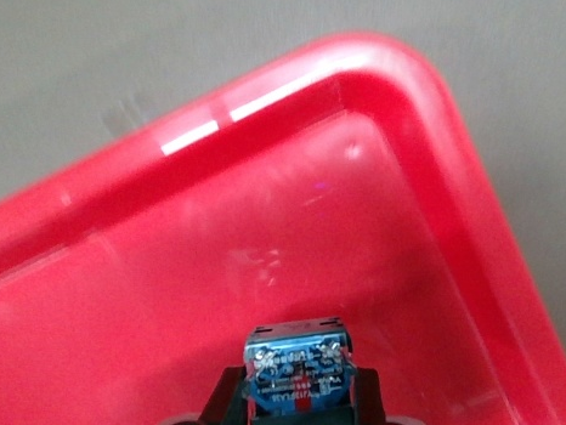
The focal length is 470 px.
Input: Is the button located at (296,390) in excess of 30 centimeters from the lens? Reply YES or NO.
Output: NO
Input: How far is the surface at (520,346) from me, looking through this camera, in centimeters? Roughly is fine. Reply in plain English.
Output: In this image, the depth of the surface at (520,346) is roughly 17 centimeters.
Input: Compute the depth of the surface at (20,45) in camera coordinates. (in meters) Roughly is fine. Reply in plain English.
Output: Measured from the camera, the surface at (20,45) is 0.20 meters away.
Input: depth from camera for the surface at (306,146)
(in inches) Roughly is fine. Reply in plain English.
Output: The estimated depth of the surface at (306,146) from the camera is 8 inches.
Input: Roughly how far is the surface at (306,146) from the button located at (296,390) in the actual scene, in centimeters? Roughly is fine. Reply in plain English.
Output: Taking depth into account, the surface at (306,146) and the button located at (296,390) are 10 centimeters apart.
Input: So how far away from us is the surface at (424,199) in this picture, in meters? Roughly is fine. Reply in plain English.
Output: The surface at (424,199) has a depth from the camera of 0.19 meters.
